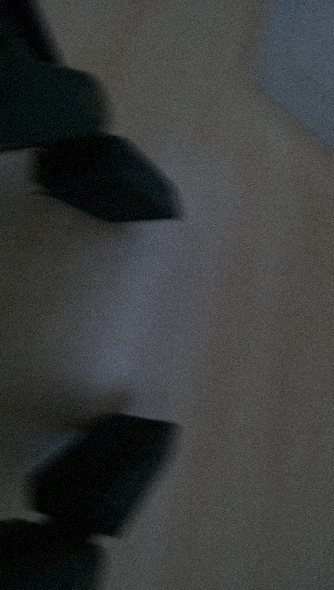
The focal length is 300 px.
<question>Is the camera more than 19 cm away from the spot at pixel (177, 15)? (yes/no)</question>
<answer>no</answer>
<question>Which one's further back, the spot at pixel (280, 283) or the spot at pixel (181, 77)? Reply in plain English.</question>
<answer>The spot at pixel (280, 283) is farther.</answer>
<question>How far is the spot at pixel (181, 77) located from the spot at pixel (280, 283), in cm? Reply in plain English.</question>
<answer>Around 9.7 cm, point to point.</answer>
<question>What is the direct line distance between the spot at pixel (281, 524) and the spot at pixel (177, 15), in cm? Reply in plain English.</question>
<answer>approx 22.9 cm</answer>
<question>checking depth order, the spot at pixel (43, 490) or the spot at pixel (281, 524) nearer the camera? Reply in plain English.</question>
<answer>I'd say the spot at pixel (43, 490).</answer>
